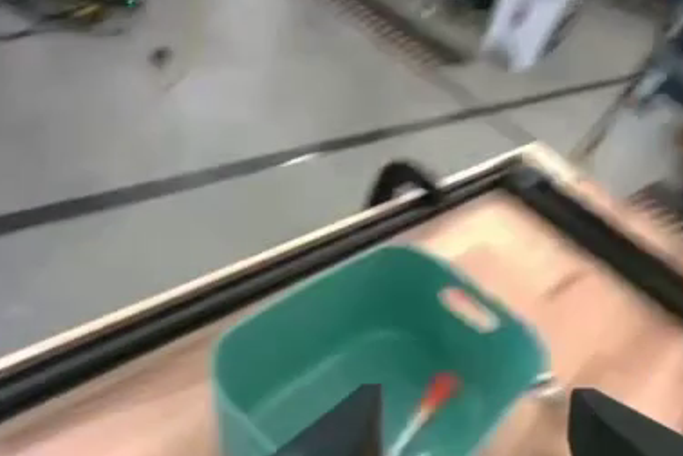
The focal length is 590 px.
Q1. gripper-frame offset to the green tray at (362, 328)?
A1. Left 5.9cm / down 10.6cm / forward 30.8cm

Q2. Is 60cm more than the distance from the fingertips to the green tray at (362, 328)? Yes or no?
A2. Yes

